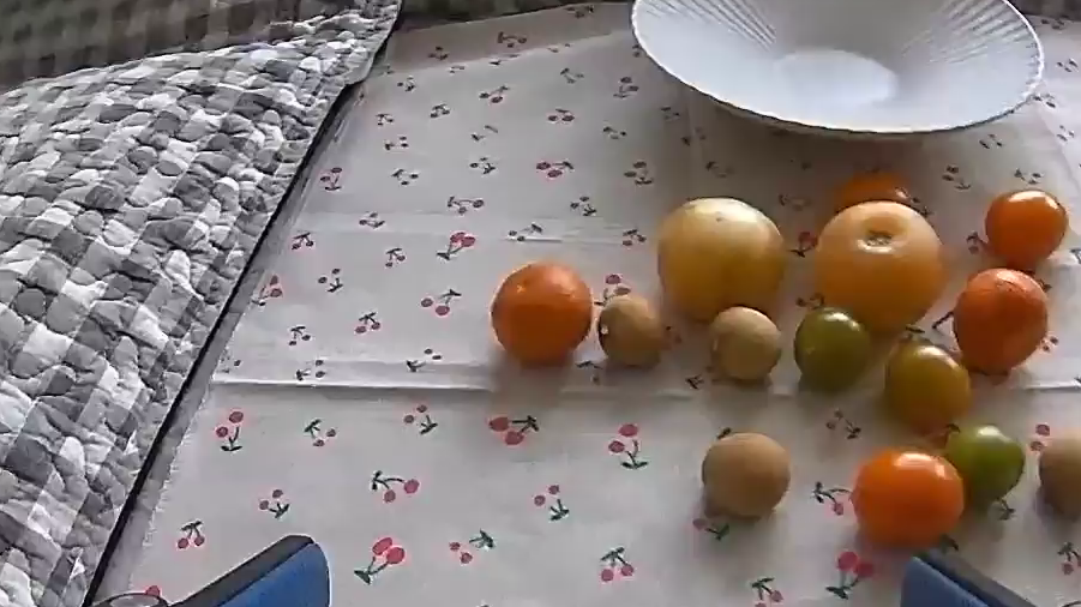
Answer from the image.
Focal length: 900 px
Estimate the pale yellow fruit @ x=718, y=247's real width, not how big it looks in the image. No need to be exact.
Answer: 48 mm.
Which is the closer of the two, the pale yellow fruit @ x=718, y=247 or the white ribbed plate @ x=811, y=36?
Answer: The pale yellow fruit.
